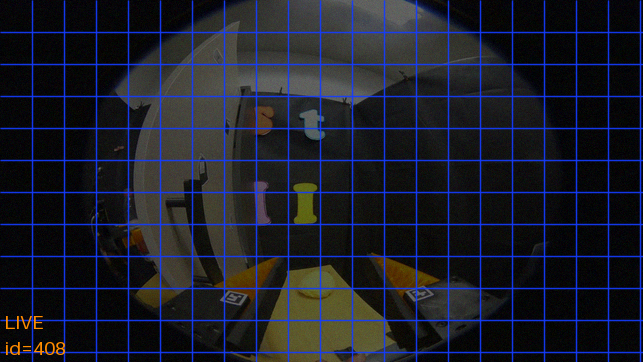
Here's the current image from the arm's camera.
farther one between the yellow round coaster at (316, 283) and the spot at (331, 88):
the spot at (331, 88)
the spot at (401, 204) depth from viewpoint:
781 mm
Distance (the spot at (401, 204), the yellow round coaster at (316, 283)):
612 mm
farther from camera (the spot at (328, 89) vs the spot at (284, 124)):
the spot at (328, 89)
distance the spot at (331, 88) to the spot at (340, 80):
207 mm
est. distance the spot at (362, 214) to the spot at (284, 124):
933 mm
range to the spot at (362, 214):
1117 mm
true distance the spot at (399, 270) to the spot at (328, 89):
1648 mm
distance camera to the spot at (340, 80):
1366 mm
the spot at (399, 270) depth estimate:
98 mm
